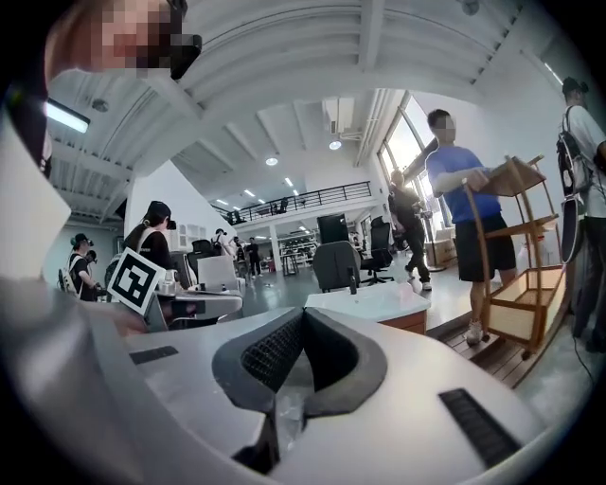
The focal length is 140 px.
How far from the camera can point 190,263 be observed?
174.4 centimetres

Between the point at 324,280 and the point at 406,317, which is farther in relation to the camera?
the point at 324,280

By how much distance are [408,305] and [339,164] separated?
299.36 inches

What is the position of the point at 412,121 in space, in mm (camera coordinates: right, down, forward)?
(3078, -3275, 2781)

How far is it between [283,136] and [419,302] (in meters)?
7.680

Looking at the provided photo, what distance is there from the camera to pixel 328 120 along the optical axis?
4347 millimetres

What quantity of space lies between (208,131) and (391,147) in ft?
18.970

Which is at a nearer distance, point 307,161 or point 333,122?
point 333,122

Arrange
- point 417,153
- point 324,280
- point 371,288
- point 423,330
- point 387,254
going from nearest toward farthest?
1. point 423,330
2. point 371,288
3. point 324,280
4. point 387,254
5. point 417,153

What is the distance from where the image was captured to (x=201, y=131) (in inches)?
51.05

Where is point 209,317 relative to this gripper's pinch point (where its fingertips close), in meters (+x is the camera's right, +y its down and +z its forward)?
(-0.122, 0.058, 0.054)

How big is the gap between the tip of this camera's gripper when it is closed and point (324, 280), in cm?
126.6

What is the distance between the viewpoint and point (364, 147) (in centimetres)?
536.3

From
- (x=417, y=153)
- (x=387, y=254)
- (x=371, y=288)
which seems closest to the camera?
(x=371, y=288)

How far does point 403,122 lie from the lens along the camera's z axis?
316.0cm

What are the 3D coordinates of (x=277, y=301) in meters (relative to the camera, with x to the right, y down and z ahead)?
(-0.452, 1.133, 2.363)

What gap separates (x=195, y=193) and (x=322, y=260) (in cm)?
455.4

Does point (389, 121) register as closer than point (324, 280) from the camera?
No

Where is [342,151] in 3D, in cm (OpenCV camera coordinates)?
(202.6, -452.4, 670.8)

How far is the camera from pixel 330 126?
415.9 cm

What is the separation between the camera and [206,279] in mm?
1534

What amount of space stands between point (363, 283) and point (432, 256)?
158.5cm

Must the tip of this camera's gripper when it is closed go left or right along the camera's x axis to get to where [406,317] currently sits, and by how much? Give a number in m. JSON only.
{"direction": "right", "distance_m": 0.470}

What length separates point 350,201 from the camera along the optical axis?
21.299 feet

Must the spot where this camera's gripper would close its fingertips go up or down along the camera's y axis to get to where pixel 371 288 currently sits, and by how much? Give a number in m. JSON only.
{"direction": "down", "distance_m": 0.291}

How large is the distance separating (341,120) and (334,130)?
589 mm

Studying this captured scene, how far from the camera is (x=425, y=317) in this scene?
49.2cm
